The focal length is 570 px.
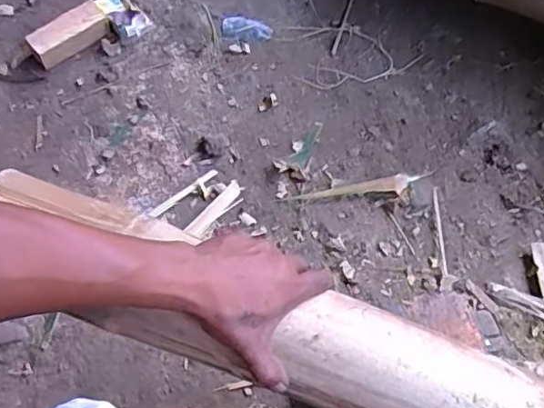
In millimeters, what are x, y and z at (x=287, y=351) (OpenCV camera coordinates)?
(12, 123, 466)

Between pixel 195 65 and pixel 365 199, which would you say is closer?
pixel 365 199

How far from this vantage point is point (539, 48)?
0.97 metres

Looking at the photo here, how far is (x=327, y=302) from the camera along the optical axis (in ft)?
1.60

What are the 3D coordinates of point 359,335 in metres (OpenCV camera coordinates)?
(0.074, 0.112, 0.474)

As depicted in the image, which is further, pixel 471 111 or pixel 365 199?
pixel 471 111

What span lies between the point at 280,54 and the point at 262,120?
0.14m

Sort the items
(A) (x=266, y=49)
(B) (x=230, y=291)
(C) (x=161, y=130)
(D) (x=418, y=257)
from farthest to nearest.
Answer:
(A) (x=266, y=49), (C) (x=161, y=130), (D) (x=418, y=257), (B) (x=230, y=291)

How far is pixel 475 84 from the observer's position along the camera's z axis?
958 mm

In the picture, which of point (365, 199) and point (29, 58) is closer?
point (365, 199)

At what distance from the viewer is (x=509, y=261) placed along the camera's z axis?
78.1 cm

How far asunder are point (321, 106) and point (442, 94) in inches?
8.05

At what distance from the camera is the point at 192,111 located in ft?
2.96

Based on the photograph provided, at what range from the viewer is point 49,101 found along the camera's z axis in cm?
90.3

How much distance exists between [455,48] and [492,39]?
0.208 feet

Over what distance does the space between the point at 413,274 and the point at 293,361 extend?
1.166ft

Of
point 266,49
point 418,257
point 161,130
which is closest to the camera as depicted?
point 418,257

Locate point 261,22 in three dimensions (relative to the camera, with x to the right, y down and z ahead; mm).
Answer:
(-18, -313, 990)

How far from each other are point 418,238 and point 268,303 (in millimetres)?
421

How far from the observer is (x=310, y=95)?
933mm

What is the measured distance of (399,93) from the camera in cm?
94.6

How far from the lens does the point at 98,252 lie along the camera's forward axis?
0.36 m

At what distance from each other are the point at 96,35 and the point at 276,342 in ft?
2.25
